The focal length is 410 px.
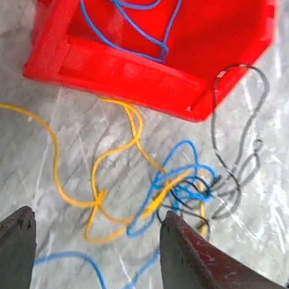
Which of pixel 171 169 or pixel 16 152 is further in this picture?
pixel 171 169

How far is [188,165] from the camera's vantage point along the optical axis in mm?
299

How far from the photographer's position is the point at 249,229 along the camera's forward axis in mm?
333

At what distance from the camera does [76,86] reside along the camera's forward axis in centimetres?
20.9

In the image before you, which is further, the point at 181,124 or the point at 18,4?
the point at 181,124

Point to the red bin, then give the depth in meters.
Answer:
[140,71], 0.222 meters

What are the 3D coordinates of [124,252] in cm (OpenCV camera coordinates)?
(-1.3, 7.0, 26.3)

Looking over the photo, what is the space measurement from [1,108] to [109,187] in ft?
0.271

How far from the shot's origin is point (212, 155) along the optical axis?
0.312 metres

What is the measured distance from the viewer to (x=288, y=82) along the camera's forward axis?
36.9cm

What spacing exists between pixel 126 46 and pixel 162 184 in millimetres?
95

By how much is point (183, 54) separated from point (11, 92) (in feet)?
0.392

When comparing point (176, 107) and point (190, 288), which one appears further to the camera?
point (176, 107)

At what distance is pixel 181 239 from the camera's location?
0.110 m

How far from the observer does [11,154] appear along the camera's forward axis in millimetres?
224

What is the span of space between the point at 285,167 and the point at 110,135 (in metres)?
0.176

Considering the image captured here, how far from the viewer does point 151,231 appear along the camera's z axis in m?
0.277

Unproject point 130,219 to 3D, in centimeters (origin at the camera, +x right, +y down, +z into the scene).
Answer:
(-0.9, 4.9, 26.7)
